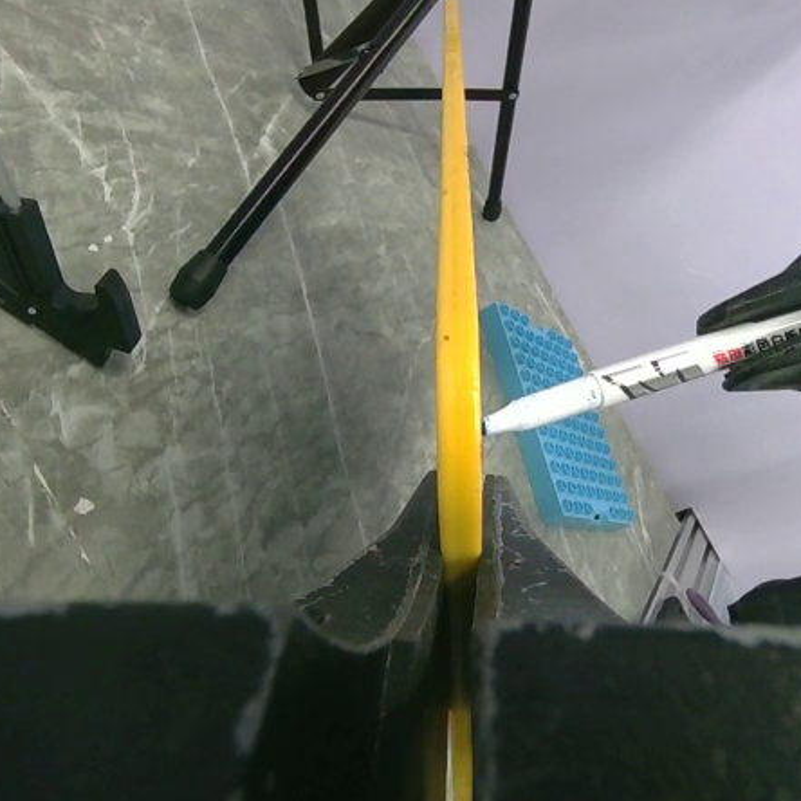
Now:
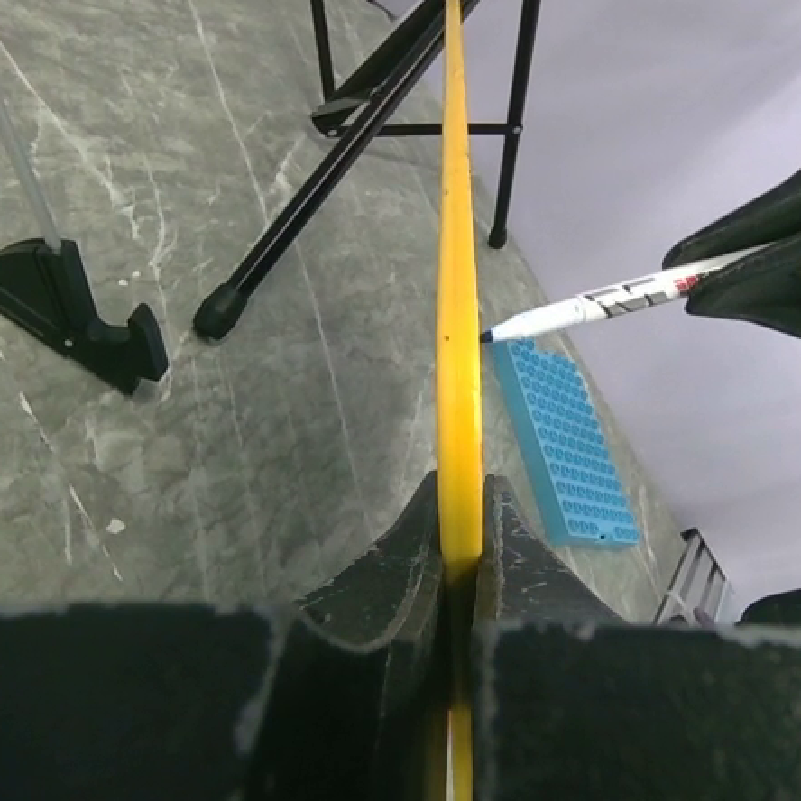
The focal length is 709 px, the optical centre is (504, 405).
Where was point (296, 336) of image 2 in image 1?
[280, 307]
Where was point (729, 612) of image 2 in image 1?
[723, 593]
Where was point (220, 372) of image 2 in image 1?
[199, 344]
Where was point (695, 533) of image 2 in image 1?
[690, 513]
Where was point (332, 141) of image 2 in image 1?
[319, 103]
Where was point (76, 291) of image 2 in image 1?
[39, 254]
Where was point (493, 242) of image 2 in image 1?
[487, 214]
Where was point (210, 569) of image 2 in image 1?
[186, 551]
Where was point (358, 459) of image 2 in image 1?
[344, 436]
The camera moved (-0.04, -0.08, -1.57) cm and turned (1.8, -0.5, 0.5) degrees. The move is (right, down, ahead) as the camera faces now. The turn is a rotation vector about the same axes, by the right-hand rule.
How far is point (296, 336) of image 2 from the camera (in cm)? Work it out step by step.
Match in image 1: (280, 307)
Lens distortion: small
Without the rotation = (280, 307) rotated by (-1.8, 0.5, -0.5) degrees = (287, 332)
Parallax in x = 287 - 296 = -9 px, too small to triangulate
Depth ≈ 41.0 cm
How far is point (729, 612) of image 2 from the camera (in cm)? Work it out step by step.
Match in image 1: (723, 593)
Lens distortion: small
Without the rotation = (723, 593) rotated by (-1.8, 0.5, -0.5) degrees = (734, 616)
Parallax in x = 734 - 729 = 5 px, too small to triangulate
Depth ≈ 79.7 cm
